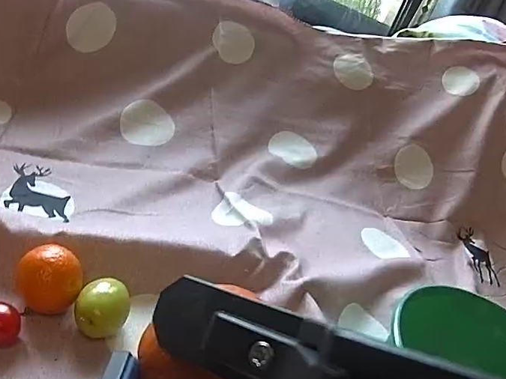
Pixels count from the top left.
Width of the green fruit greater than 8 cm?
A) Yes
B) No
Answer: B)
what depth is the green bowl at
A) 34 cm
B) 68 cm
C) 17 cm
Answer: A)
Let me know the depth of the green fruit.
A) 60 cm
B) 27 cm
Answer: B)
